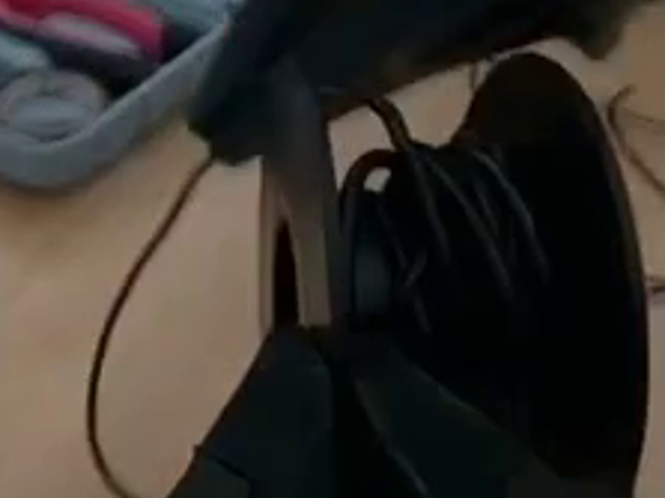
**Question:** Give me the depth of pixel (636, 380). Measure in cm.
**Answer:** 12.8 centimeters

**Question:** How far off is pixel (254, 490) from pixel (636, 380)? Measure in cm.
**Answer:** 7.3 centimeters

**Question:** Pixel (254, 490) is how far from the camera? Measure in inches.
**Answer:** 2.7 inches

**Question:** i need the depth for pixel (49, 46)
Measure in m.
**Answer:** 0.362 meters

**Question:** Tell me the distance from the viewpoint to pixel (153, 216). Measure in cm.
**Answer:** 32.5 centimeters

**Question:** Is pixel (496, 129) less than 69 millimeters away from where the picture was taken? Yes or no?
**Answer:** no

